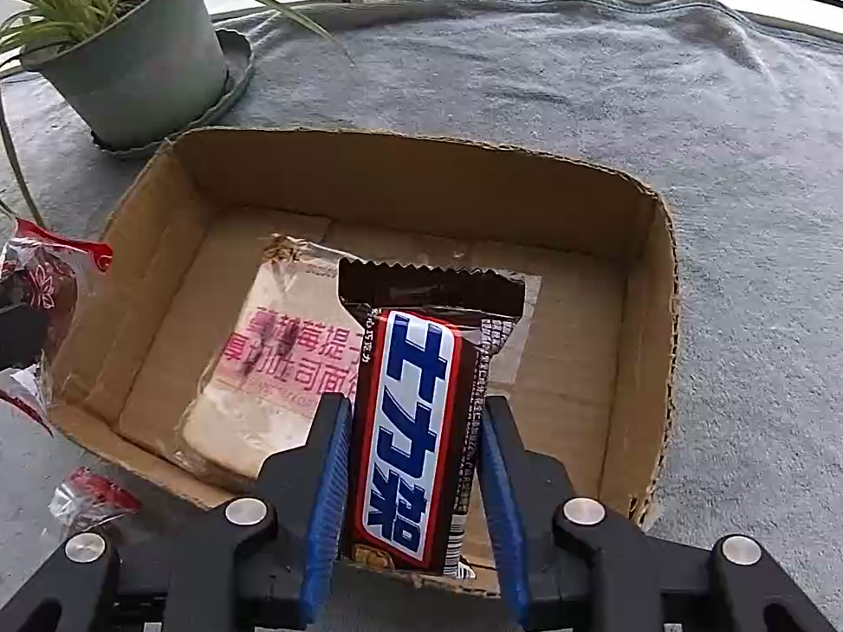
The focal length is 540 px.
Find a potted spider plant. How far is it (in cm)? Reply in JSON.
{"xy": [136, 67], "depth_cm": 30.4}
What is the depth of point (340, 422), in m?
0.11
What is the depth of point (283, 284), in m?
0.23
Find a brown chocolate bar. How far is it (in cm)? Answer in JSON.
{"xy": [418, 430], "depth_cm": 10.7}
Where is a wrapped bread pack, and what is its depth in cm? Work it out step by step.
Position in the image: (266, 378)
Edges: (234, 471), (337, 267)
Apparent size = √((337 - 234)² + (471 - 267)²) = 229 px
Physical size ≈ 9.6 cm
Distance = focal length · physical size / apparent size = 540 · 9.6 / 229 = 22.6 cm
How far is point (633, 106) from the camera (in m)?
0.32
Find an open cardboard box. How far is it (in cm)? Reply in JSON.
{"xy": [651, 335], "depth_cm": 19.3}
